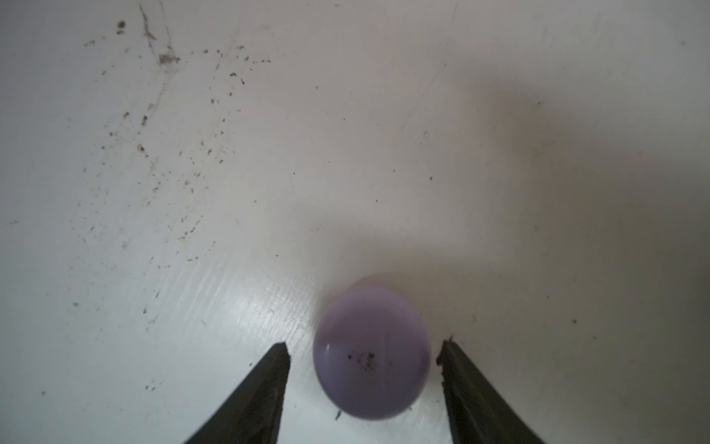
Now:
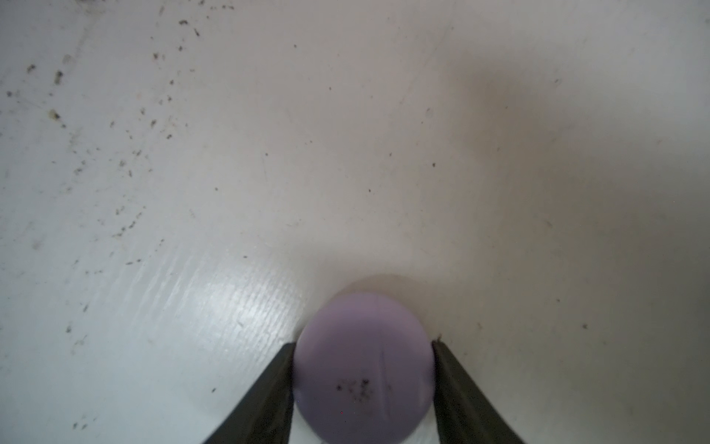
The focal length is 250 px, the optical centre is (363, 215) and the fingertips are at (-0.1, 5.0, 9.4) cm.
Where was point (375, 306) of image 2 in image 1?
[380, 295]
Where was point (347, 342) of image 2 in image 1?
[356, 322]
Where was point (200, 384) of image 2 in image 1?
[239, 359]
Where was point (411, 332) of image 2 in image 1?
[409, 317]
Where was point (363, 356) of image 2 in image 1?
[371, 334]
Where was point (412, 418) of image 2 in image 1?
[409, 392]
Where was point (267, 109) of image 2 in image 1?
[295, 137]
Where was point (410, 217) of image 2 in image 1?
[411, 223]
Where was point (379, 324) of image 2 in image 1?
[383, 309]
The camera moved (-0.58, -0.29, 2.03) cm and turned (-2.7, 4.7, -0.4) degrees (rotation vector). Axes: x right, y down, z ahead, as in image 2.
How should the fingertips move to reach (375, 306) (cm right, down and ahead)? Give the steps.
Same point in image 1: (380, 295)
Lens distortion: small
Corrected for the turn = (380, 295) rotated by (2.7, -4.7, 0.4) degrees = (359, 282)
Disparity in y = 282 − 306 = -24 px
Pixels from centre = 282 − 215 = 67 px
Depth = (focal length × move down − pixels from centre × move ahead) / disparity = (250 × (-0.29) − 67 × 2.03) / (-24) = (-72.5 − 136.01) / (-24) = -208.51 / (-24) = 8.7 cm
Right of the camera ≈ 0.4 cm
Down from the camera ≈ 3.0 cm
Offset = (right, down, depth) − fingertips = (0.4, 3.0, 8.7) − (-0.1, 5.0, 9.4) = (0.5, -2.0, -0.7) cm
Between the fingers? no
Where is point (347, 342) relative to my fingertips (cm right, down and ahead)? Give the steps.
Same point in image 1: (356, 322)
Lens distortion: small
Corrected for the turn = (356, 322) rotated by (2.7, -4.7, 0.4) degrees = (335, 309)
Disparity in y = 309 − 342 = -33 px
Pixels from centre = 309 − 215 = 94 px
Depth = (focal length × move down − pixels from centre × move ahead) / disparity = (250 × (-0.29) − 94 × 2.03) / (-33) = (-72.5 − 190.82) / (-33) = -263.32 / (-33) = 8.0 cm
Right of the camera ≈ -0.5 cm
Down from the camera ≈ 3.8 cm
Offset = (right, down, depth) − fingertips = (-0.5, 3.8, 8.0) − (-0.1, 5.0, 9.4) = (-0.4, -1.2, -1.4) cm
Between the fingers? maybe
